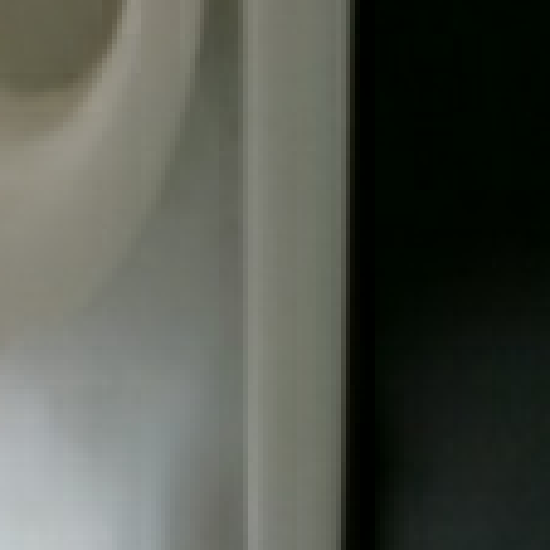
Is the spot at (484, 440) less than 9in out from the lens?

yes

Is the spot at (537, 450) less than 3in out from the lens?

no

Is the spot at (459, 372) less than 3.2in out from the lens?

no

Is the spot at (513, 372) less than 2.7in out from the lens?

no

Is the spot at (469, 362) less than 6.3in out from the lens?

yes

